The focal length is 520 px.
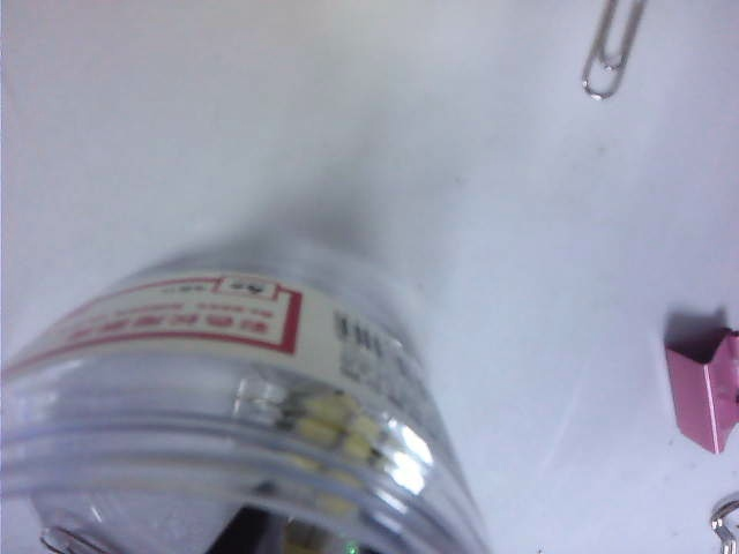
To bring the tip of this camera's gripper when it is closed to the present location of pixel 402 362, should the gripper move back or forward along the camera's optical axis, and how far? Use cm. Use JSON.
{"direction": "forward", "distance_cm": 2.6}

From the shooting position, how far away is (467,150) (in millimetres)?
110

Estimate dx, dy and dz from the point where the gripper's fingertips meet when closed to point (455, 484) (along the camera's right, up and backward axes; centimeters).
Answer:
(2.9, -1.6, -3.8)

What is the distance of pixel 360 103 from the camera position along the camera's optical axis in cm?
10.5

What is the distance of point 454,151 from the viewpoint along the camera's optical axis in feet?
0.360

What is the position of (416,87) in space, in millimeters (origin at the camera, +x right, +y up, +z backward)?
(8, 38, -105)

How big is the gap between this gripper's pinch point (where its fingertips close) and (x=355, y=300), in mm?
39

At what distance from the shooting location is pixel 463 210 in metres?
0.114

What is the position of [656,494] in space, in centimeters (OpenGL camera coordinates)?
(7.5, -5.9, -14.2)

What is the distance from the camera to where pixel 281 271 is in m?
0.114

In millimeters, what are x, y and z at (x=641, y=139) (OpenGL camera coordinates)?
(57, 29, -113)

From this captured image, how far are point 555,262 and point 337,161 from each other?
0.177 ft

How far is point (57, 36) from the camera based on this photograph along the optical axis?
97 mm

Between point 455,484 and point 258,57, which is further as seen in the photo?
point 455,484

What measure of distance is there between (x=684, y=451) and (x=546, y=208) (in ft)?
0.257

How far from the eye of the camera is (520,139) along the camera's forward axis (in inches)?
4.34

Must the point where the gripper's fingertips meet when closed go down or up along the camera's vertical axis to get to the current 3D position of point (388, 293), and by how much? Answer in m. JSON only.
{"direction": "up", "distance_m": 0.033}

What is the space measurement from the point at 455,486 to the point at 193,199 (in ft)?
0.308

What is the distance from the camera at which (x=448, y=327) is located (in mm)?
122

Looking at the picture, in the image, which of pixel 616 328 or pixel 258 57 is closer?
pixel 258 57

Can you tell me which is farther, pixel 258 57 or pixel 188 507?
pixel 188 507

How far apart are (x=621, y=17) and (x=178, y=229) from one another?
0.100 m

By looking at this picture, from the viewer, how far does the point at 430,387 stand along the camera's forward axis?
126 millimetres

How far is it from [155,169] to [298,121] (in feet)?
0.099

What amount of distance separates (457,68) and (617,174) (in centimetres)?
4.2
